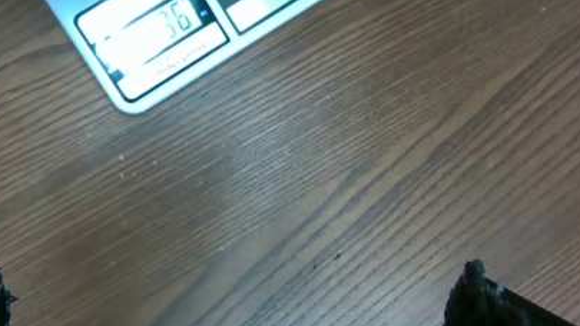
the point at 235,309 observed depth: 11 inches
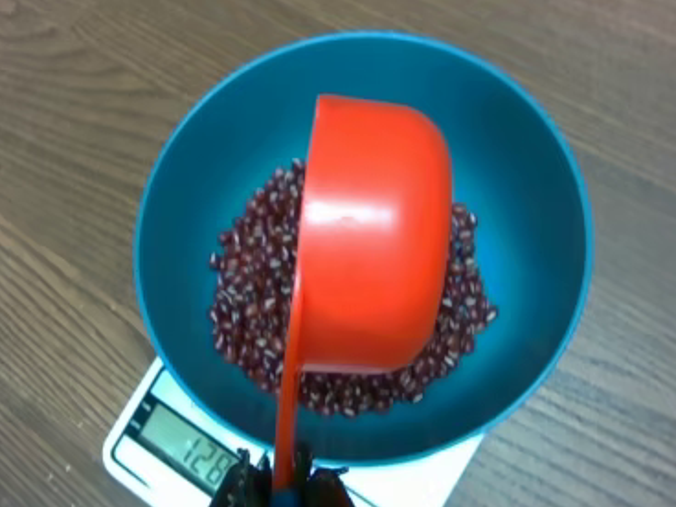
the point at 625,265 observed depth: 12 inches
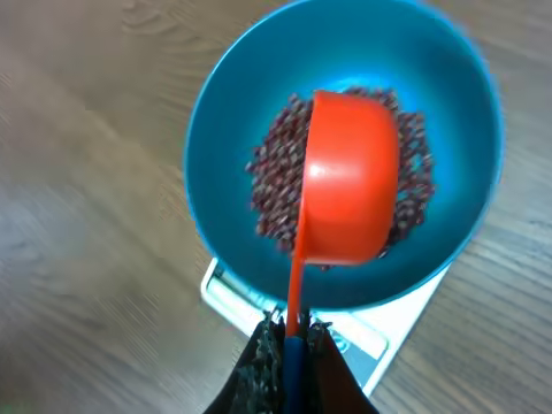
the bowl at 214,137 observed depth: 9 inches
